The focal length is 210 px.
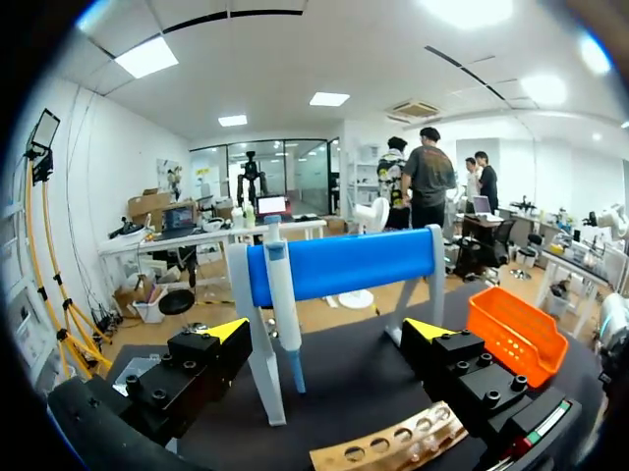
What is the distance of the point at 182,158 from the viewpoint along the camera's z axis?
3.979m

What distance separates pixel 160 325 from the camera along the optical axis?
1419mm

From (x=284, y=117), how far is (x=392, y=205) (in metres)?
3.446

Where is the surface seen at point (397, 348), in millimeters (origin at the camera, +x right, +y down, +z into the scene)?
(158, 223, 393)

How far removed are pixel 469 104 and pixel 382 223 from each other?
3.186 metres

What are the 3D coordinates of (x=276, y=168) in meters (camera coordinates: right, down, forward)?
(-1.328, -2.160, 5.419)

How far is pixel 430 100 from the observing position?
2.625 m

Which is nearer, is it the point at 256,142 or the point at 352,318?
the point at 352,318

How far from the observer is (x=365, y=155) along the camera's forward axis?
14.395 feet

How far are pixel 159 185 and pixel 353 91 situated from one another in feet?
12.762

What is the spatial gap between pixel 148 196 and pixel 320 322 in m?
2.888

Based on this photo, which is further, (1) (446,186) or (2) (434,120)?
(2) (434,120)

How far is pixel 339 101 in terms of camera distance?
312.3cm

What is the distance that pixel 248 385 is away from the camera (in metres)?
0.306

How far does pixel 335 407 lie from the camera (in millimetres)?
269

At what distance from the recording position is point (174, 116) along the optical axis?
2505 millimetres

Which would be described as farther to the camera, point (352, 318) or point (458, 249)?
point (458, 249)

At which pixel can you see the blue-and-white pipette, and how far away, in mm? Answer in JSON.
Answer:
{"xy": [279, 306], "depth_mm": 204}
